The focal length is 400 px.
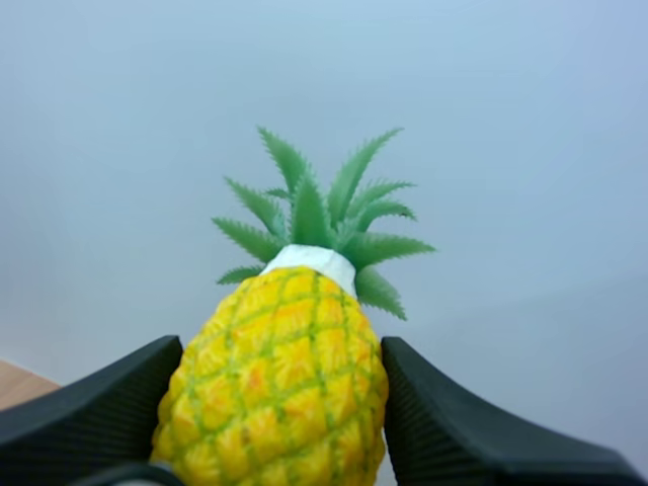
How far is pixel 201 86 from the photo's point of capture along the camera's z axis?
10.57 inches

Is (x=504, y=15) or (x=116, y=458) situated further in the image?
(x=504, y=15)

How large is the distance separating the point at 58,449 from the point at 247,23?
0.791 feet

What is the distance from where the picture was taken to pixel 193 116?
282mm

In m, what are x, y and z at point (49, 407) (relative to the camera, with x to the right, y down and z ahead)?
(-0.052, 0.030, 0.073)

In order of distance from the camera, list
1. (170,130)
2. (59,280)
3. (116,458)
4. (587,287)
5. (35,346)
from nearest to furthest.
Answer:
(116,458)
(587,287)
(170,130)
(59,280)
(35,346)

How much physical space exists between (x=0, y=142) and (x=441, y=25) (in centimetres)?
39.4

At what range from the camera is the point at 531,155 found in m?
0.23

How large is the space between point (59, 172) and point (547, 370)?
17.42 inches

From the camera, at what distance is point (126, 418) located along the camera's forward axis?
3.52 inches

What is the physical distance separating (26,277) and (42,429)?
50.9cm

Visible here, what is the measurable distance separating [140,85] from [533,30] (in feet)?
0.84

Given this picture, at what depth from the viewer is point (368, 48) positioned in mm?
224

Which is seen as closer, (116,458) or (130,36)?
(116,458)

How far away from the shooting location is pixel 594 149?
0.21 m

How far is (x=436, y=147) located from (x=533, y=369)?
0.605ft

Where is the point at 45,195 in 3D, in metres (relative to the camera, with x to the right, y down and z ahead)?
(-0.273, -0.049, 0.378)

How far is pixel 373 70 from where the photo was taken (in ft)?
0.75

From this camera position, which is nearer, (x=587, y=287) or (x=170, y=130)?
(x=587, y=287)

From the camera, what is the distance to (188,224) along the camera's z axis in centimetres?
33.6

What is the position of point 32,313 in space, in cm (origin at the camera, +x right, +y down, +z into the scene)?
(-38.3, 8.8, 50.8)

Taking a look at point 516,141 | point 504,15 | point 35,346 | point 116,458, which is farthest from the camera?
point 35,346

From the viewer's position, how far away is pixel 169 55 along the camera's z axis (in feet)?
0.87
